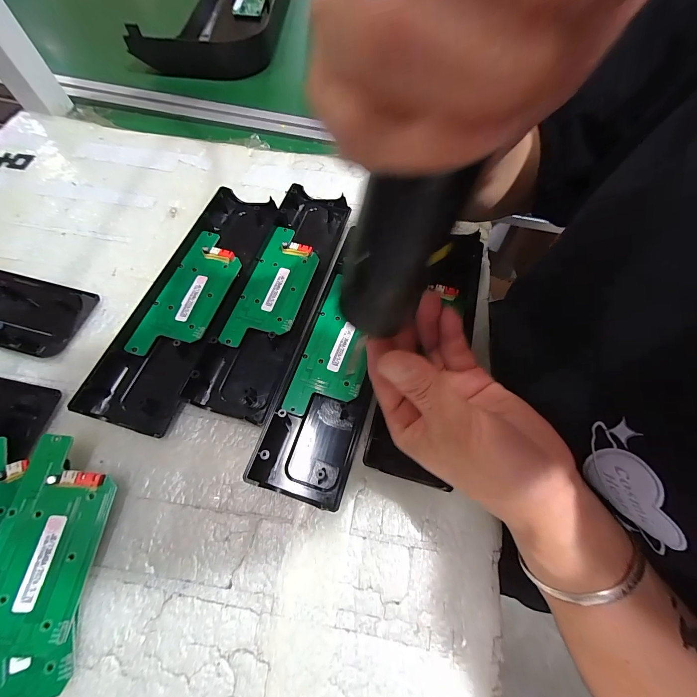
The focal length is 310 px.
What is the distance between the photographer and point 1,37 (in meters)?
0.33

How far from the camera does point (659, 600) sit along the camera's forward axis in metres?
0.16

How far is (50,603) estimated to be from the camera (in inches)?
7.16

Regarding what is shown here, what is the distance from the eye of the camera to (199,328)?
26.5cm

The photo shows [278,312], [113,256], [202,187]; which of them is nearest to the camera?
[278,312]

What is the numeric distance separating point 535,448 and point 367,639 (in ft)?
0.53

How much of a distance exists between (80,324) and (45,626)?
208 millimetres

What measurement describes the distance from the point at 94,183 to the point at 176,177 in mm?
87

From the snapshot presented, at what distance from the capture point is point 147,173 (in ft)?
1.16

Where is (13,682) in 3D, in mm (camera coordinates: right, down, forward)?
(-185, 185, 170)

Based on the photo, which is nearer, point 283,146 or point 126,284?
point 126,284

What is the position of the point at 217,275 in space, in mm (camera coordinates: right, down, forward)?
(-122, -68, 288)

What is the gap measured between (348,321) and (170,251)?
7.74 inches

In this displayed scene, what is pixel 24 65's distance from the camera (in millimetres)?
354

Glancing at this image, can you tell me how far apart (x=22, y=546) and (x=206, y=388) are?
0.447 ft

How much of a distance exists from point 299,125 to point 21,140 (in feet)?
1.09

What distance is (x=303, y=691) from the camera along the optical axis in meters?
0.18

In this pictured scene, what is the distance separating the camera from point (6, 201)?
327 mm

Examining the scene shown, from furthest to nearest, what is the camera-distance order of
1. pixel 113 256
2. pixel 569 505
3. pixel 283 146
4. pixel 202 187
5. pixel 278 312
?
pixel 283 146 > pixel 202 187 > pixel 113 256 > pixel 278 312 > pixel 569 505

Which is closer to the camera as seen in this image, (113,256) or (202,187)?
(113,256)

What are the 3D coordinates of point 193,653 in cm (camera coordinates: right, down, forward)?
(-9.3, 18.2, 18.4)

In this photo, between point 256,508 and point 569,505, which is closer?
point 569,505

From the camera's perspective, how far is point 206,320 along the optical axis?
0.27 metres
